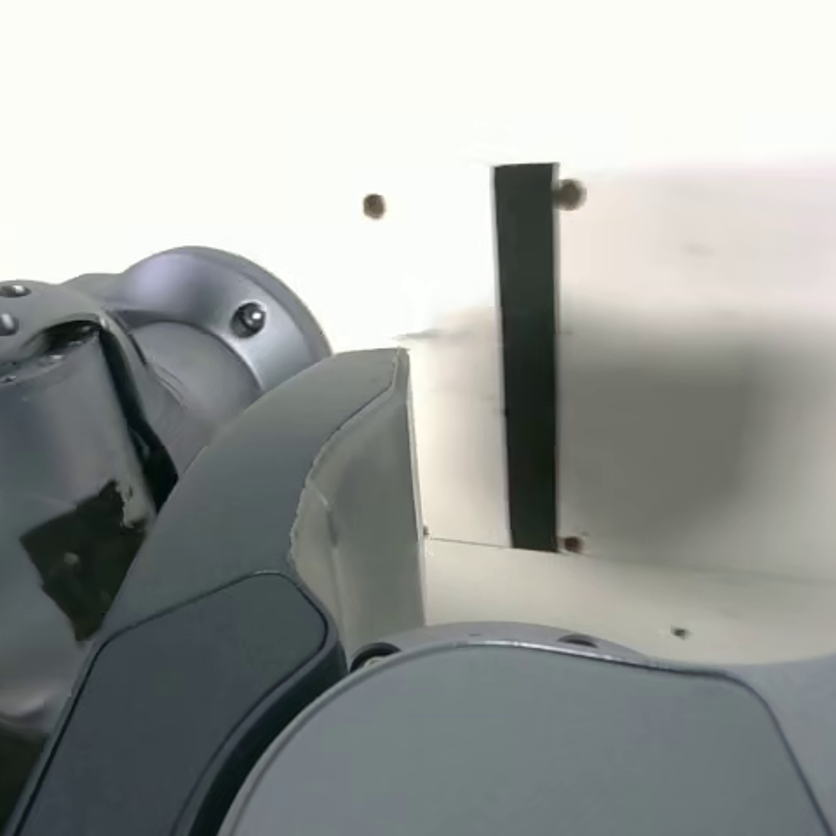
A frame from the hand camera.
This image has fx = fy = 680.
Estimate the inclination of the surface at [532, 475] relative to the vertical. 90 deg.
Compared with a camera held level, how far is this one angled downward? 57 deg.
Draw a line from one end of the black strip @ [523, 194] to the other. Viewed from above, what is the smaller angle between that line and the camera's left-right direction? 84 deg.
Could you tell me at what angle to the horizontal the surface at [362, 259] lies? 0 deg.
